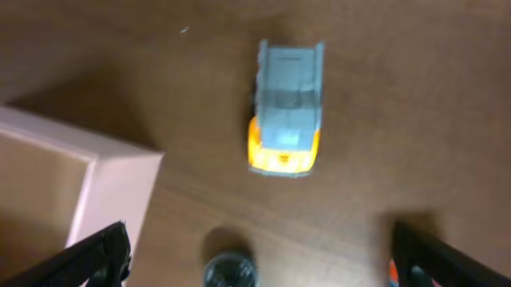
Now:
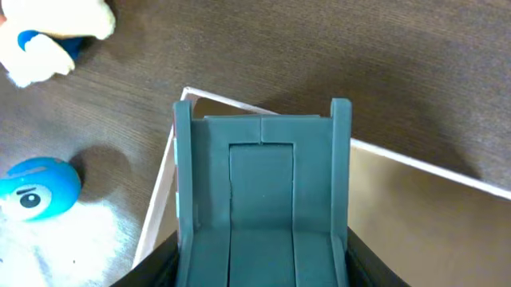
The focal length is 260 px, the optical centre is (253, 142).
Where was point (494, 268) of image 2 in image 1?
[171, 210]
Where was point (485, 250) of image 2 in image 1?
[165, 199]
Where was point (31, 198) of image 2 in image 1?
out of view
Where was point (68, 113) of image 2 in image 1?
out of view
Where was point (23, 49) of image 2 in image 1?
out of view
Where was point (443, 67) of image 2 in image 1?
[134, 72]
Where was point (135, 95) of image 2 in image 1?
out of view
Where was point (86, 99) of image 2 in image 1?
out of view
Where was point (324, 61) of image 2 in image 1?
[57, 69]
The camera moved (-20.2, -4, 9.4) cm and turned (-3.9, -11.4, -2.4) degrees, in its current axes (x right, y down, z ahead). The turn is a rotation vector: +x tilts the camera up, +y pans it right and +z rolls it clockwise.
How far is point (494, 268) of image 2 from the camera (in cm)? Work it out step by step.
Same point in image 1: (171, 210)
Lens distortion: small
Corrected for the turn = (171, 210) rotated by (3.9, 11.4, 2.4) degrees = (224, 187)
Parallax in x = 224 - 494 = -270 px
Pixels from centre = 224 - 253 = -29 px
Depth = (focal length * move right - pixels from centre * move ahead) / parallax = (260 * (-20.2) - (-29) * 9.4) / (-270) = (-5252 - (-272.6)) / (-270) = -4979.4 / (-270) = 18.4 cm
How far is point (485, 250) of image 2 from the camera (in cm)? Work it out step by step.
Same point in image 1: (165, 199)
Lens distortion: small
Corrected for the turn = (165, 199) rotated by (3.9, 11.4, 2.4) degrees = (219, 176)
Parallax in x = 219 - 485 = -266 px
Pixels from centre = 219 - 253 = -34 px
Depth = (focal length * move right - pixels from centre * move ahead) / parallax = (260 * (-20.2) - (-34) * 9.4) / (-266) = (-5252 - (-319.6)) / (-266) = -4932.4 / (-266) = 18.5 cm
